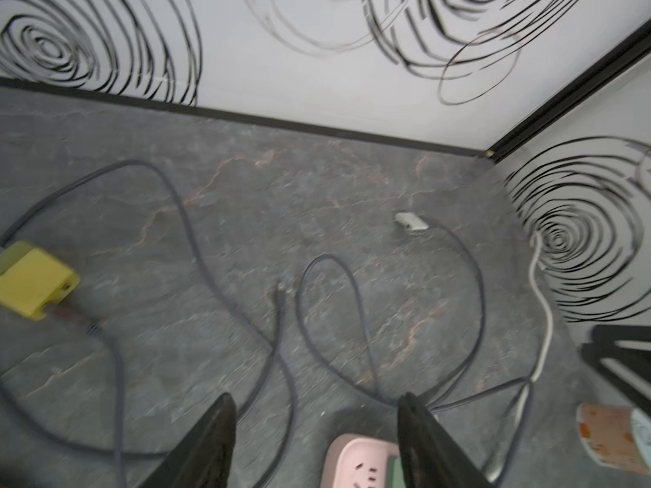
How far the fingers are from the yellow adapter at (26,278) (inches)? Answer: 9.9 in
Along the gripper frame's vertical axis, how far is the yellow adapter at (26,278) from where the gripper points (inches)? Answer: down 1.0 in
